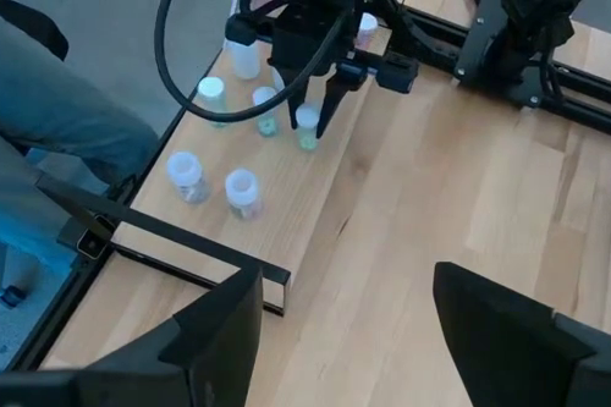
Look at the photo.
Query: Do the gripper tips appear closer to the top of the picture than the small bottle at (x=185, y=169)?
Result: no
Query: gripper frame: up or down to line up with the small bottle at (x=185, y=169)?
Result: down
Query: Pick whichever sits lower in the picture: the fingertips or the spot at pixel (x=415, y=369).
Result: the spot at pixel (x=415, y=369)
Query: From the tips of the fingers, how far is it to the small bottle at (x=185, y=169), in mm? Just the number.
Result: 321
